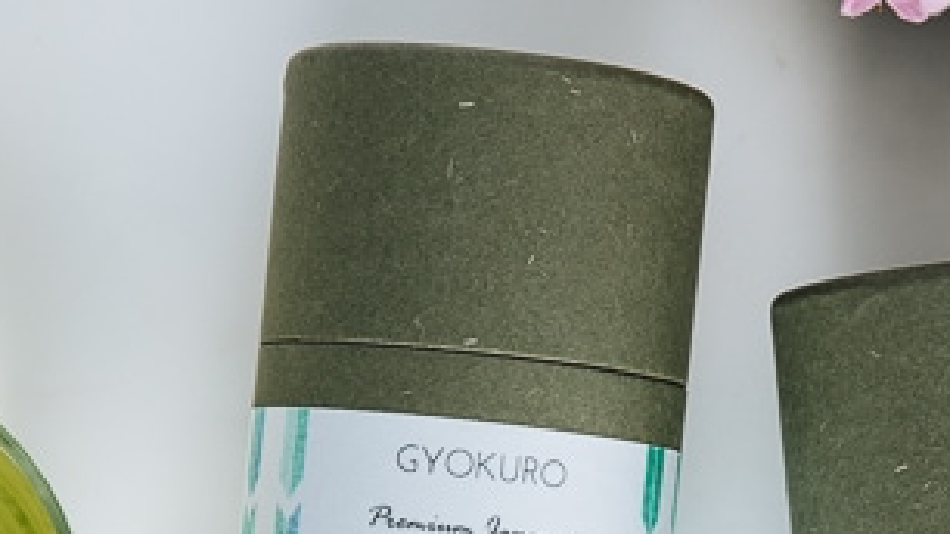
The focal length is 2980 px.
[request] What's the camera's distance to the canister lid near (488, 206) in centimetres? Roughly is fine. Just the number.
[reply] 41
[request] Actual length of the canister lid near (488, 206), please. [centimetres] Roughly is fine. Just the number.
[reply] 6
